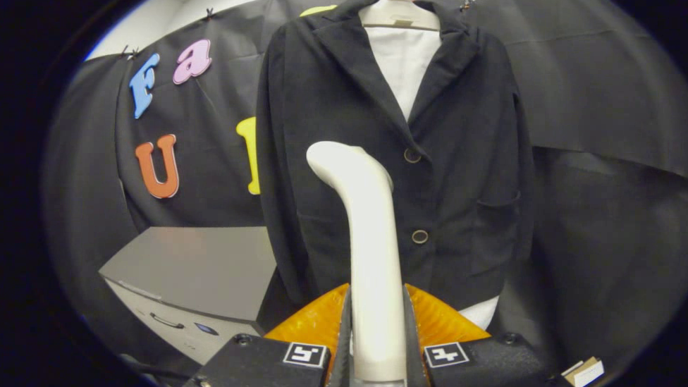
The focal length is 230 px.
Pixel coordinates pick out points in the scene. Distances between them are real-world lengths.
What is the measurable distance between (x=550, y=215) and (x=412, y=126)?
54.4cm

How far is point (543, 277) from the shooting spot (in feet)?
1.541

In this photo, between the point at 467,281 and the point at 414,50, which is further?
the point at 467,281

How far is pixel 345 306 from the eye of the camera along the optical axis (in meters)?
0.109

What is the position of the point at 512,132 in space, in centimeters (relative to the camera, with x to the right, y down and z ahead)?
(26.6, -11.8, 28.0)

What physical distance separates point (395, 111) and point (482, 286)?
14.14 inches

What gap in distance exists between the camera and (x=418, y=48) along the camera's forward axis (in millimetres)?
251

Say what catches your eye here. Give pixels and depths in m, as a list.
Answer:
- hanging black jacket (461, 171): 0.290 m
- garment steamer (367, 249): 0.126 m

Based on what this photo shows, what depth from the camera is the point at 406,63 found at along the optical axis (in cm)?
25.9

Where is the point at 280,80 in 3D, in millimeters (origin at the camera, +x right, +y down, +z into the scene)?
(-94, -175, 266)

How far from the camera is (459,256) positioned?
1.020 feet

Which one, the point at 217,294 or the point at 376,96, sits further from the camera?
the point at 217,294

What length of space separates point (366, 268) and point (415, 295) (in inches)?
1.38

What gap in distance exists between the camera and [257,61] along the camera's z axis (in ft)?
2.186

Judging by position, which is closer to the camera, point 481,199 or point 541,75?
point 481,199

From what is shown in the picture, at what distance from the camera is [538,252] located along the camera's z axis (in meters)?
0.497

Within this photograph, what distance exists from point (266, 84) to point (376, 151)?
0.651 feet

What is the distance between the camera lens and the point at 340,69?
243 mm
